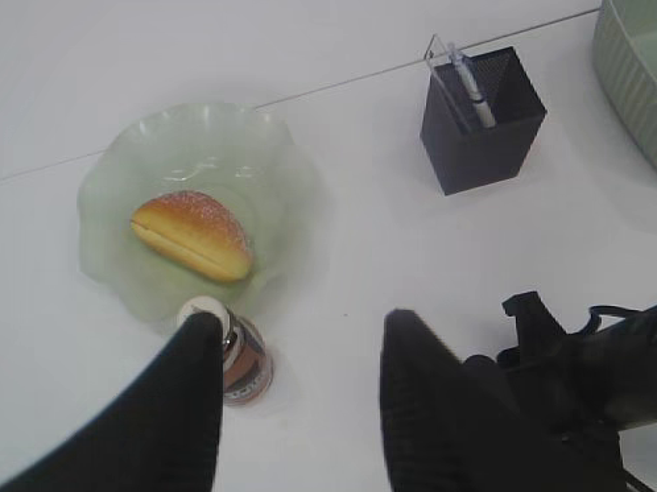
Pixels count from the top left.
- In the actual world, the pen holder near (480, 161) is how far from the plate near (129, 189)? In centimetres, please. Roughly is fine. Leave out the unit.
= 32
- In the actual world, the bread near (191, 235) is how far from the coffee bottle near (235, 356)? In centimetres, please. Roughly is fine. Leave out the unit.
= 14
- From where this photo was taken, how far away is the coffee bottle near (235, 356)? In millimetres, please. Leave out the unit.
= 443
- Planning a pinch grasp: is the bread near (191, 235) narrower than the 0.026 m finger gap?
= Nope
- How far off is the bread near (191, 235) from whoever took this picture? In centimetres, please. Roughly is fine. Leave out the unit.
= 55
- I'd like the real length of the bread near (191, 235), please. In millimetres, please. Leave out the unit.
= 109
